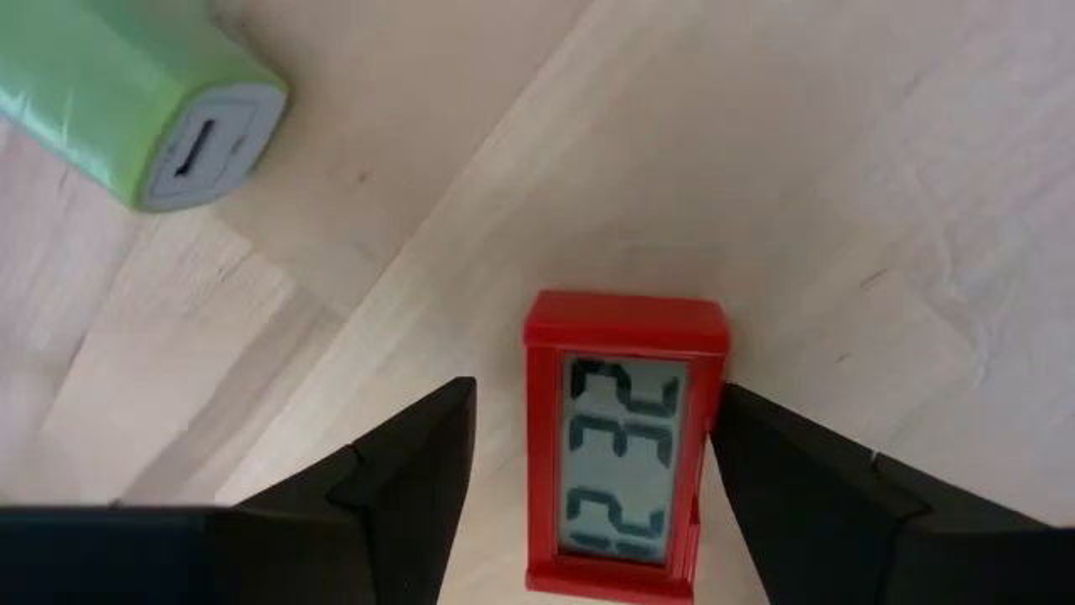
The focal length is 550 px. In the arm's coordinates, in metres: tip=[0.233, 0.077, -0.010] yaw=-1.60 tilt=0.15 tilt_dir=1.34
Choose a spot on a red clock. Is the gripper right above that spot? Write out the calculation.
Red clock: at (625, 444)
Spot straight below the gripper: (592, 402)
Gap right in the picture ≈ 0.007 m
Gap up in the picture ≈ -0.004 m
Picture right, in the arm's axes = (cos(yaw), sin(yaw)) = (cos(-1.60), sin(-1.60)) = (-0.029, -1.000)
Picture up, in the arm's axes = (-sin(yaw), cos(yaw)) = (1.000, -0.029)
Move = gap right × picture right + gap up × picture up = 0.007 × (-0.029, -1.000) + (-0.004) × (1.000, -0.029) = (-0.004, -0.007) m
New position = tip + move = (0.233, 0.077) + (-0.004, -0.007) = (0.229, 0.070) m
Distance to move = √((-0.004)² + (-0.007)²) = 0.008 m
Lined up (within 0.02 m)? 0.008 < 0.02, so yes
